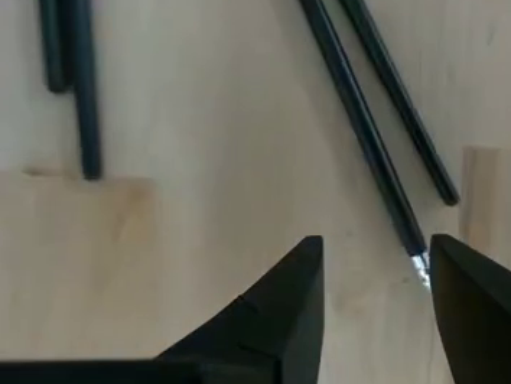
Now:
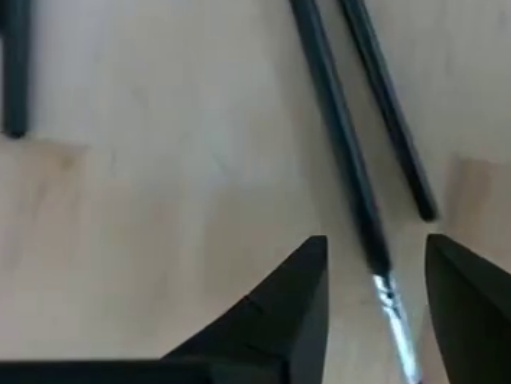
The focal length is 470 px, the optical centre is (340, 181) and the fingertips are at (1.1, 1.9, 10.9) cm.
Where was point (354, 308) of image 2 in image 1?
[397, 287]
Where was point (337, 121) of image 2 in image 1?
[367, 134]
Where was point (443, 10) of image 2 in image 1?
[444, 28]
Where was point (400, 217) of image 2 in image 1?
[428, 205]
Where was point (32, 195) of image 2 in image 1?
[113, 227]
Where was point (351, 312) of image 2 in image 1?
[395, 290]
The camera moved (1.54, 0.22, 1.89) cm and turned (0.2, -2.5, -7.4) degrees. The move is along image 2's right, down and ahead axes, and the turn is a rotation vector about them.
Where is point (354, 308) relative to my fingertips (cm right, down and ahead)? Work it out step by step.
Same point in image 1: (397, 287)
Lens distortion: small
Without the rotation = (397, 287) rotated by (-0.2, 2.5, 7.4) degrees = (404, 297)
Disparity in x = 404 - 354 = 50 px
Pixels from centre = 404 - 340 = 64 px
Depth = (focal length · move right - pixels from centre · move ahead) / disparity = (470 · 1.54 - 64 · 1.89) / 50 = (723.8 - 120.96) / 50 = 602.84 / 50 = 12.1 cm
Right of the camera = (x - centre x) · depth / focal length = (354 - 340) · 12.1 / 470 = 0.4 cm
Down from the camera = (y - centre y) · depth / focal length = (308 - 181) · 12.1 / 470 = 3.3 cm
Offset = (right, down, depth) - fingertips = (0.4, 3.3, 12.1) - (1.1, 1.9, 10.9) = (-0.7, 1.4, 1.2) cm
Would closing now pinch that exact spot? maybe
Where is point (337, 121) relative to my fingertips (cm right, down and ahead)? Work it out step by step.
Same point in image 1: (367, 134)
Lens distortion: small
Without the rotation = (367, 134) rotated by (-0.2, 2.5, 7.4) degrees = (393, 141)
Disparity in x = 393 - 337 = 56 px
Pixels from centre = 393 - 340 = 53 px
Depth = (focal length · move right - pixels from centre · move ahead) / disparity = (470 · 1.54 - 53 · 1.89) / 56 = (723.8 - 100.17) / 56 = 623.63 / 56 = 11.1 cm
Right of the camera = (x - centre x) · depth / focal length = (337 - 340) · 11.1 / 470 = -0.1 cm
Down from the camera = (y - centre y) · depth / focal length = (121 - 181) · 11.1 / 470 = -1.4 cm
Offset = (right, down, depth) - fingertips = (-0.1, -1.4, 11.1) - (1.1, 1.9, 10.9) = (-1.2, -3.3, 0.2) cm
Would closing now pinch that exact spot? no
